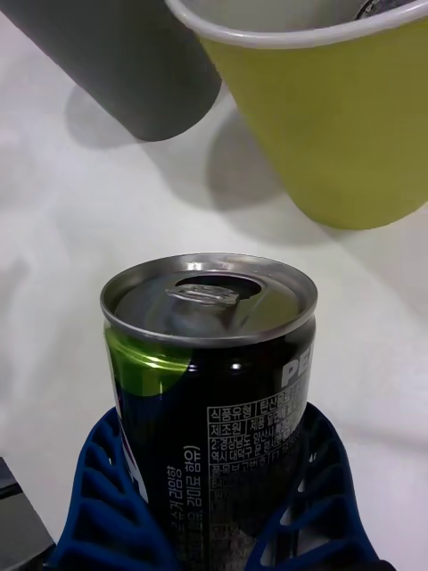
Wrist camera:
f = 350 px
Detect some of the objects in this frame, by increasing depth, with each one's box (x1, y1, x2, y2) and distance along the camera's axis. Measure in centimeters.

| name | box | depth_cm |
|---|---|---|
| yellow-green cup | [167, 0, 428, 229] | 17.1 |
| dark gray cup | [0, 0, 221, 141] | 36.6 |

